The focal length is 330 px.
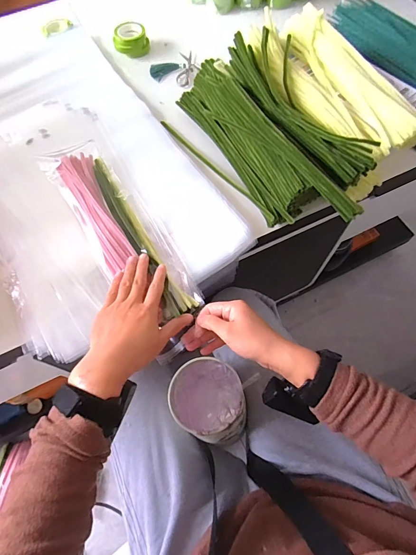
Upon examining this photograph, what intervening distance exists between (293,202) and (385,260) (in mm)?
762

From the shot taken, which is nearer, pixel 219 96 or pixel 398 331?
pixel 219 96

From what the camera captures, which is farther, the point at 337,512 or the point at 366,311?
the point at 366,311

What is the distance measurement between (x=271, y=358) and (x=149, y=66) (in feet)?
2.019

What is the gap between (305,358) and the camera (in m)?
0.363

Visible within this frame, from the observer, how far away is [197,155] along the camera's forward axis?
1.799 feet

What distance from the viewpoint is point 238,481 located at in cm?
48.5

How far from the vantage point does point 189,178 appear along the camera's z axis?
1.729ft

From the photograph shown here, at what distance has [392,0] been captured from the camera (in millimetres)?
798

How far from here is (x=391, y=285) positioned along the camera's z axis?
1.070 m

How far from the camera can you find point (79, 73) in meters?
0.649

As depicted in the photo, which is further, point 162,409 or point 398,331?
point 398,331

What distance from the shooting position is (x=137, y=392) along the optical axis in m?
0.495

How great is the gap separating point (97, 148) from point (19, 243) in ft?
0.651

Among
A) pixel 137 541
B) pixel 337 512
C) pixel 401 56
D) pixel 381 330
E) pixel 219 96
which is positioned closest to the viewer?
pixel 337 512

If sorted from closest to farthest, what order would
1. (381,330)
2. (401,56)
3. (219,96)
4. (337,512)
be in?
(337,512), (219,96), (401,56), (381,330)

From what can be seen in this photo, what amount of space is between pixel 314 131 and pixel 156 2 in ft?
1.886

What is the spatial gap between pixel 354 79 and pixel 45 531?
2.202ft

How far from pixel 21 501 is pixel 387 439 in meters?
0.341

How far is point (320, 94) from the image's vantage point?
51.3 centimetres

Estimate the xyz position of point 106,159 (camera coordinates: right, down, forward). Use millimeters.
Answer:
(-164, -191, 537)

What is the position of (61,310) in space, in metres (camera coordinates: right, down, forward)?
(-0.193, 0.044, 0.437)

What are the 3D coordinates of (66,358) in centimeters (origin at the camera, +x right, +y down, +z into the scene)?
(-17.9, 10.2, 41.9)
